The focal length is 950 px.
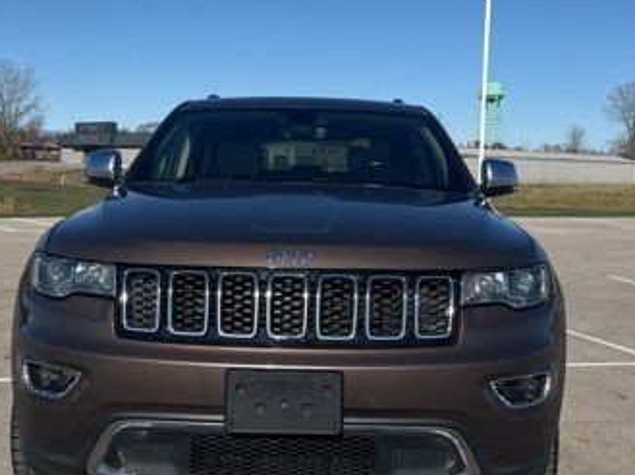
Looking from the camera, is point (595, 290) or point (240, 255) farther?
point (595, 290)

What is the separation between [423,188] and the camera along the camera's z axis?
179 inches

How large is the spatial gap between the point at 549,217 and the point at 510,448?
1203 inches

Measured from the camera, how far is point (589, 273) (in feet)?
47.8

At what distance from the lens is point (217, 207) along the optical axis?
12.0 ft

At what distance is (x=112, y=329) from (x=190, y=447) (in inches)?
18.5

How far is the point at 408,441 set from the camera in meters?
3.14

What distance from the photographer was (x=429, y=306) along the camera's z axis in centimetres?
325

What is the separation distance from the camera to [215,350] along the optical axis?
3118 millimetres

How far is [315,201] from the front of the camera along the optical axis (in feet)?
12.6

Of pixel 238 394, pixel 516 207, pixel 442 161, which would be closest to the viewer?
pixel 238 394

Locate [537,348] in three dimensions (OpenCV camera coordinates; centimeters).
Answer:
(76, 38, 331)

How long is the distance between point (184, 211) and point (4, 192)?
121 feet

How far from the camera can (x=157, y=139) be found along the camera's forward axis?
16.7ft

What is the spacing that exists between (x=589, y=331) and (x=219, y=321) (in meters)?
6.56

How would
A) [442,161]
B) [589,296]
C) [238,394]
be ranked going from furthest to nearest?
1. [589,296]
2. [442,161]
3. [238,394]

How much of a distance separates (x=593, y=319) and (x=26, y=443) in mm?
7522

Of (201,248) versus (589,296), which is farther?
(589,296)

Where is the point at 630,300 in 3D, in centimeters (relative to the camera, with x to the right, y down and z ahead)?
(377, 75, 1151)

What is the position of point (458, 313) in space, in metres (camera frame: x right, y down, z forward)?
(0.48, 0.26, 3.26)

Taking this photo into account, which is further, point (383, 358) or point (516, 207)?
point (516, 207)

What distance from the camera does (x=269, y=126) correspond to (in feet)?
16.8

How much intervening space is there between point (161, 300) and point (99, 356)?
0.27 m
